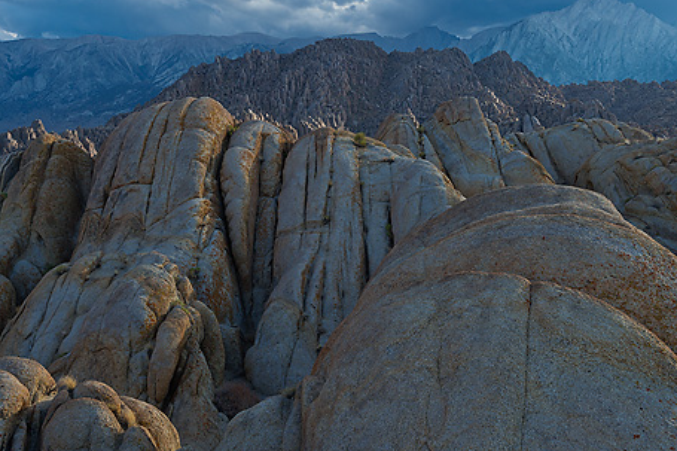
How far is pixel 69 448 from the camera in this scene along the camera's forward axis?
1002 cm

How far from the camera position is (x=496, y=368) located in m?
7.67

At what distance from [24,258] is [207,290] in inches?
424

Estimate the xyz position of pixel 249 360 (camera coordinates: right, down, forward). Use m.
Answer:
(-3.68, 5.60, 19.71)

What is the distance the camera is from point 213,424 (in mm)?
15077

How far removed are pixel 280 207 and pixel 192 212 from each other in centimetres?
460

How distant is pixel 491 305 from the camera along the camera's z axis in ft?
28.9

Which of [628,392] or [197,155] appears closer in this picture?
[628,392]

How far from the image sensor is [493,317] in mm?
8521

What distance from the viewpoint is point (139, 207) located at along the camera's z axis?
24653mm

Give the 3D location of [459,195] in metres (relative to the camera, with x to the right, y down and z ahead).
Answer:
(5.94, -1.45, 23.60)

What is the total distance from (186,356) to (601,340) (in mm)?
12755

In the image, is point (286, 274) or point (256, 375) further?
point (286, 274)

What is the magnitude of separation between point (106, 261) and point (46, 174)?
11072mm

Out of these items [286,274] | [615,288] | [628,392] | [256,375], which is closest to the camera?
[628,392]

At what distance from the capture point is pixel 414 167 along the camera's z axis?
24534mm

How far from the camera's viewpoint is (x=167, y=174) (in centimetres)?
2562

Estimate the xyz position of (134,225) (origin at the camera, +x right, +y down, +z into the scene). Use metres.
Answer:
(-10.12, 0.02, 24.07)

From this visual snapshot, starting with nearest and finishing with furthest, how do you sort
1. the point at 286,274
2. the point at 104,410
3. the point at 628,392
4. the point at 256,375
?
the point at 628,392 → the point at 104,410 → the point at 256,375 → the point at 286,274

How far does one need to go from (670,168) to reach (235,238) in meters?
32.6

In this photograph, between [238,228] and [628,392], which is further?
[238,228]

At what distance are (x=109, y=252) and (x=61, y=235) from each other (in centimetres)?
575

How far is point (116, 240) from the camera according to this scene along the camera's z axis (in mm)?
23649
